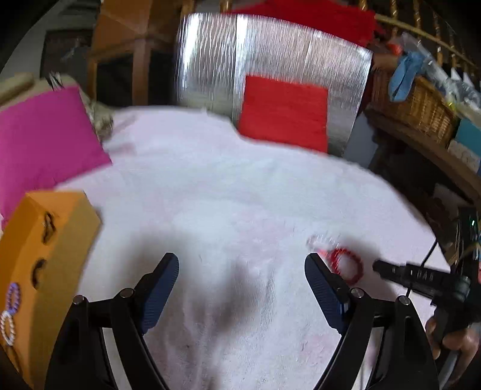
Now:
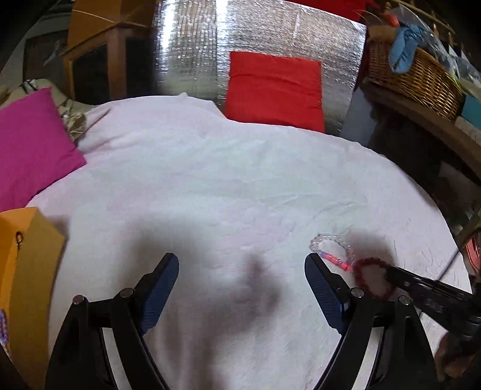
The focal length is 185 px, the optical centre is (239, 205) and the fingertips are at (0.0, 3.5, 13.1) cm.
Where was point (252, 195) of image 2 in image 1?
[261, 205]
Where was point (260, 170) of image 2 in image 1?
[268, 185]
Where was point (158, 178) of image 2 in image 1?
[179, 184]
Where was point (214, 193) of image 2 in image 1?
[228, 200]
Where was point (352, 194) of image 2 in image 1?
[347, 209]
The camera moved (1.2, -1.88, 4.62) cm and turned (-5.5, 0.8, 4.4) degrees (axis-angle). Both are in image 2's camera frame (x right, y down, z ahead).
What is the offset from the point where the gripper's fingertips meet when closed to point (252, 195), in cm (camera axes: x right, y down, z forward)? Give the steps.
Match in image 1: (261, 205)
Lens distortion: small
Without the rotation = (261, 205) rotated by (5.5, -0.8, -4.4) degrees = (258, 186)
Disparity in y = 186 - 195 = -9 px, too small to triangulate
Depth ≈ 25.5 cm
Right of the camera = (x - centre x) × depth / focal length = (252 - 239) × 25.5 / 185 = 1.8 cm
Down from the camera = (y - centre y) × depth / focal length = (195 - 205) × 25.5 / 185 = -1.4 cm
Offset = (right, down, depth) - fingertips = (1.8, -1.4, 25.5) - (0.0, 3.5, 13.1) = (1.8, -4.9, 12.4) cm
Between the fingers? no
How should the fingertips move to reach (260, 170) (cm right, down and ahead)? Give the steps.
Match in image 1: (268, 185)
Lens distortion: small
Without the rotation = (268, 185) rotated by (5.5, -0.8, -4.4) degrees = (263, 165)
Disparity in y = 165 - 170 = -5 px, too small to triangulate
Depth ≈ 30.8 cm
Right of the camera ≈ 3.5 cm
Down from the camera ≈ -6.0 cm
Offset = (right, down, depth) - fingertips = (3.5, -6.0, 30.8) - (0.0, 3.5, 13.1) = (3.5, -9.5, 17.7) cm
Between the fingers? no
